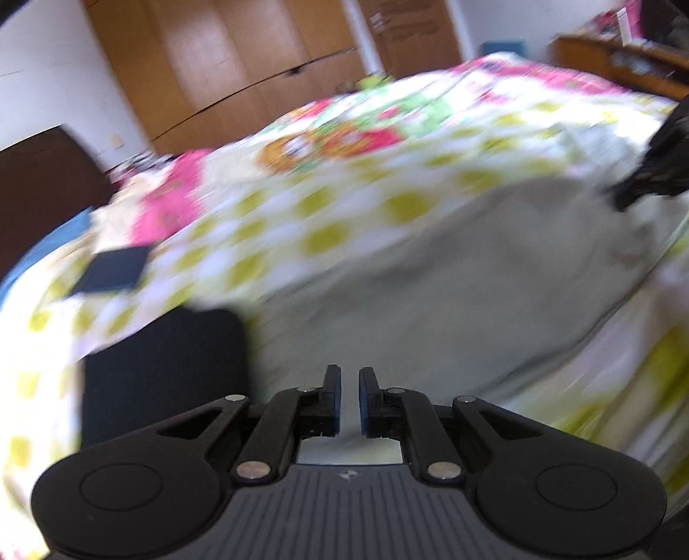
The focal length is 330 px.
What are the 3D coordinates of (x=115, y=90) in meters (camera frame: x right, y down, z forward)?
(-1.588, -1.346, 1.555)

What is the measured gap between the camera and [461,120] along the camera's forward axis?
0.633m

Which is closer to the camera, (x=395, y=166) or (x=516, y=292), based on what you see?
(x=516, y=292)

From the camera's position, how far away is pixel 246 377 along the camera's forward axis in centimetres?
24.3

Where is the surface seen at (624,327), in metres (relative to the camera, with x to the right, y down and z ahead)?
(0.214, 0.033, 0.178)

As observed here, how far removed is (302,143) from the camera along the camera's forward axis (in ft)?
2.517

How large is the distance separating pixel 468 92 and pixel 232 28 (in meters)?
1.804

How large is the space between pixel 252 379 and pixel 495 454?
0.220 meters

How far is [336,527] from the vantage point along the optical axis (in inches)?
1.70

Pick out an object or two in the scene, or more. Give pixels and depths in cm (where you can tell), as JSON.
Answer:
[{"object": "black folded garment", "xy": [171, 366], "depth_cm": 25.3}, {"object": "grey pants", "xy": [454, 279], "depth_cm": 28.7}, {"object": "dark headboard", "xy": [35, 191]}]

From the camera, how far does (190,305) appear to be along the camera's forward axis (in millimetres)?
323

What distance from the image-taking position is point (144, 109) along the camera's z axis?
174.9cm

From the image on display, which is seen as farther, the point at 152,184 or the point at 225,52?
the point at 225,52

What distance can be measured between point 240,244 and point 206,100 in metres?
2.001

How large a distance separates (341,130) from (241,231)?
16.08 inches

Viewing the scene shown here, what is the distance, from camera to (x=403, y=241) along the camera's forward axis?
34.9 cm

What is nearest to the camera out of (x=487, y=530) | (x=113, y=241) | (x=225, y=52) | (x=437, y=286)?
(x=487, y=530)

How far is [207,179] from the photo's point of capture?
2.934 ft
